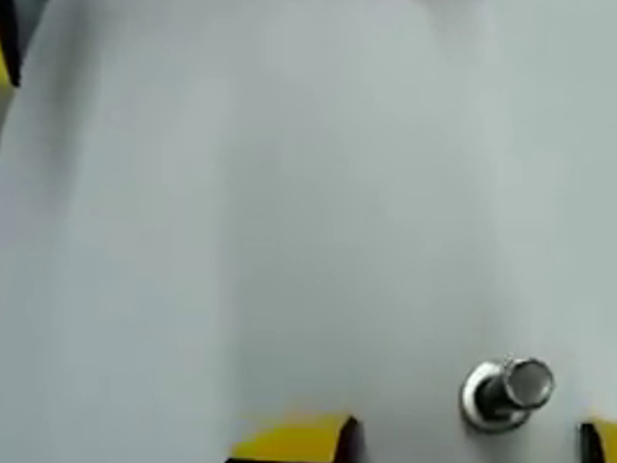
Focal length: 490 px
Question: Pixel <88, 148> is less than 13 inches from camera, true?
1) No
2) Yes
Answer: 2)

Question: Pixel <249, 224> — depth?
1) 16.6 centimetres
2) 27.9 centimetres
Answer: 1)

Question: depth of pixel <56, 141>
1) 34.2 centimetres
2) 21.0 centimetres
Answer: 2)

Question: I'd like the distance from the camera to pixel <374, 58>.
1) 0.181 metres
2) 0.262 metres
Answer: 1)

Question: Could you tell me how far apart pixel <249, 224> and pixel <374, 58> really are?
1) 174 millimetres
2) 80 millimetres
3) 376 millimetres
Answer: 2)

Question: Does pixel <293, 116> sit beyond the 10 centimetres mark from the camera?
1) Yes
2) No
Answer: 1)

